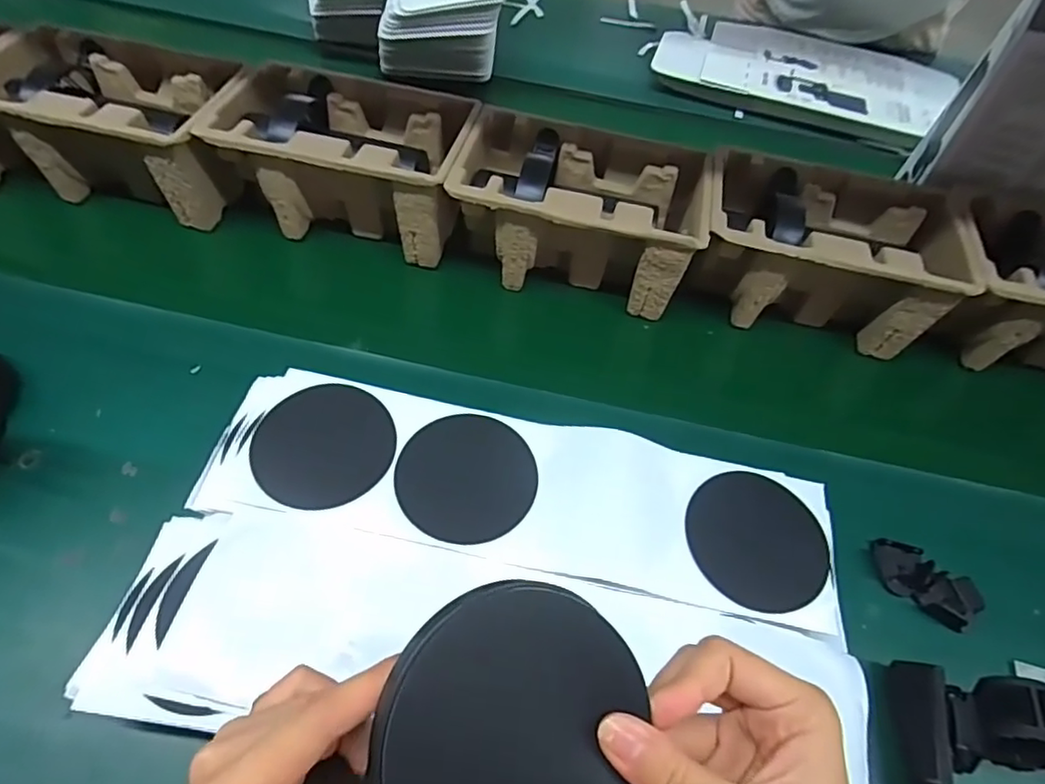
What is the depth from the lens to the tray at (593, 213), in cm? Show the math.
Edge pixels: (443, 185), (708, 242)
True size across the view ≈ 26.1 cm
Size in pixels = √((708 − 443)² + (242 − 185)²) = 271 px
Focal length ≈ 590 px
Distance = focal length × true size ÷ size in pixels = 590 × 26.1 ÷ 271 = 56.8 cm
